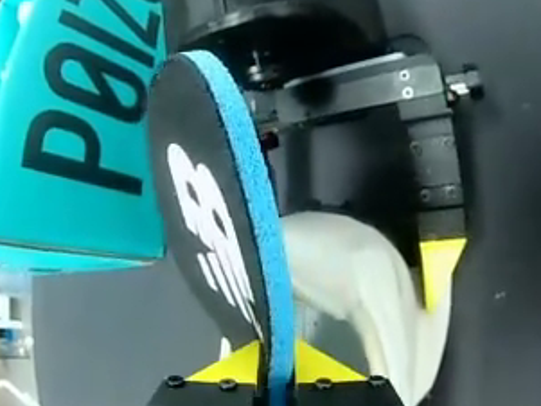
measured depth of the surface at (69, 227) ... 23 centimeters
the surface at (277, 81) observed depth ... 16 centimeters
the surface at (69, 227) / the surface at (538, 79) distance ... 31 centimeters
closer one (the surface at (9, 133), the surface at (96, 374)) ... the surface at (9, 133)
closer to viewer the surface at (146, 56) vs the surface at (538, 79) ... the surface at (538, 79)
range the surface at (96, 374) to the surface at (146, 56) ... 32 centimeters
